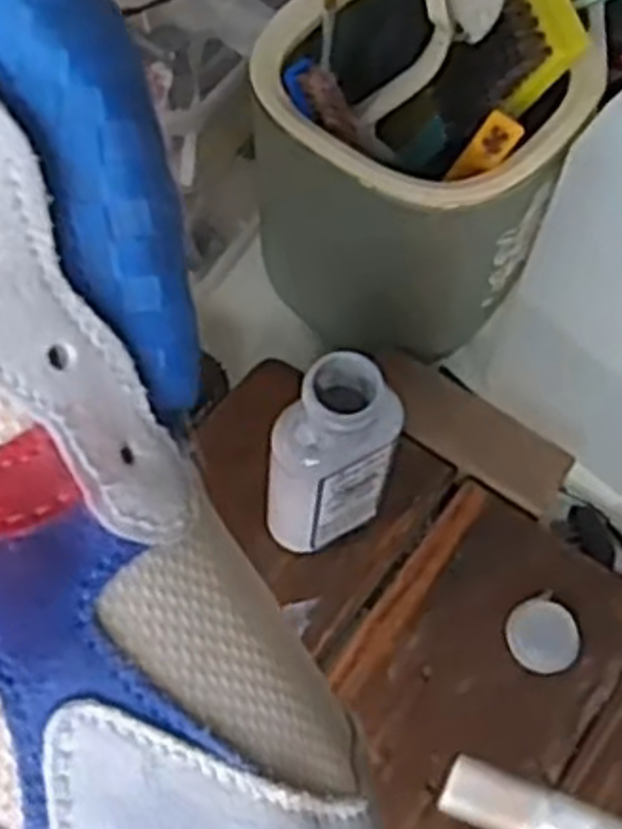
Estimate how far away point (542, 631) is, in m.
0.430
